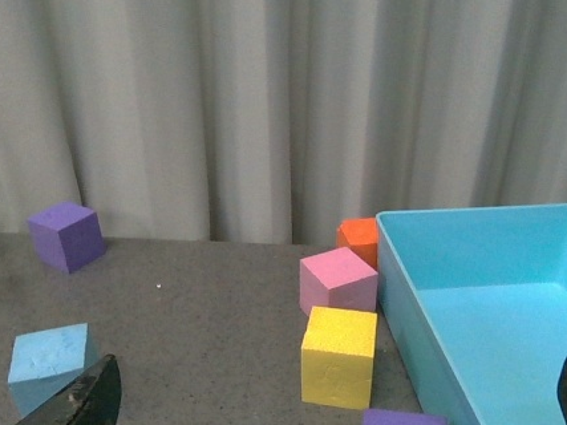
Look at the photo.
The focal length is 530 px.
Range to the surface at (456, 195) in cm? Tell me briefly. About 67.7 centimeters from the camera.
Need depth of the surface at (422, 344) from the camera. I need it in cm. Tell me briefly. Roughly 41.7 centimeters from the viewpoint.
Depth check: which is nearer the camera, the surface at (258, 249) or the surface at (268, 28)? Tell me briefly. The surface at (268, 28).
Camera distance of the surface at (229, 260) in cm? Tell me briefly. Depth: 66.2 centimeters.
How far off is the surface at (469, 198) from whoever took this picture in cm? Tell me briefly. Around 66.7 centimeters.
